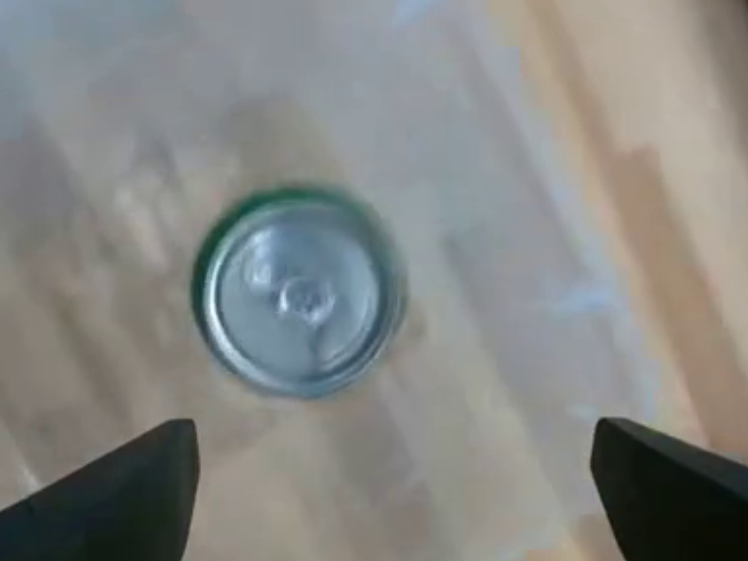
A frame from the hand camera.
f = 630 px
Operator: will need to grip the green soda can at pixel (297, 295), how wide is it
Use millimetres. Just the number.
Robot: 58
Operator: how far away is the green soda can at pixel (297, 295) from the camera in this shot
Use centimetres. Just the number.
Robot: 17.4
